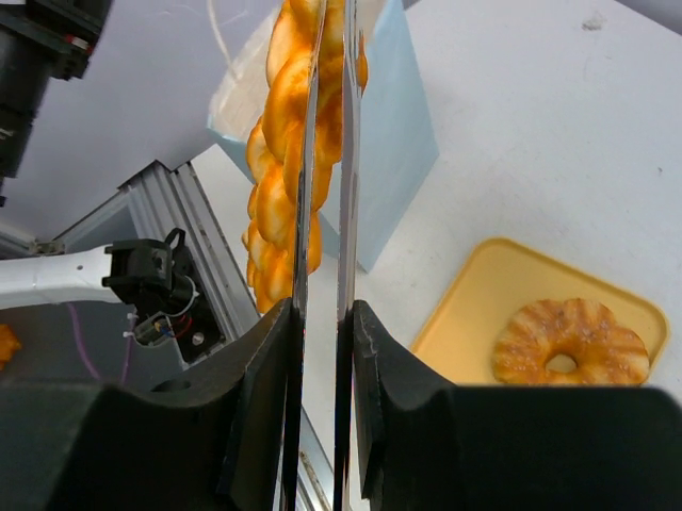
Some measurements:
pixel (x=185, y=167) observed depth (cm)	80.0
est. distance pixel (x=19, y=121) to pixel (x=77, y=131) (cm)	41.4
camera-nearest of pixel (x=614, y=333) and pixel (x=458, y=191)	pixel (x=614, y=333)
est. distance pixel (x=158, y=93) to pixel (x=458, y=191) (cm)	52.5
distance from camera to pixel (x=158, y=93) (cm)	70.3
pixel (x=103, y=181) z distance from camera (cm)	78.0
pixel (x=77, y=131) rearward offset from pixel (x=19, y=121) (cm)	35.7
